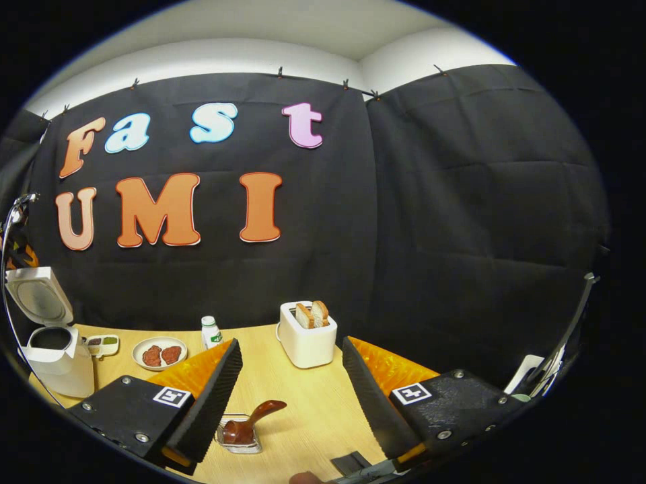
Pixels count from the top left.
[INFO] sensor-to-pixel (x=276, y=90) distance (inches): 30.0
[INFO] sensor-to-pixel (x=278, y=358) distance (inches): 21.9
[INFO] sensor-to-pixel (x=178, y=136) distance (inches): 24.0
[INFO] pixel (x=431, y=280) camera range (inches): 29.4
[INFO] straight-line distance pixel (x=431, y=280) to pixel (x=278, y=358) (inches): 24.7
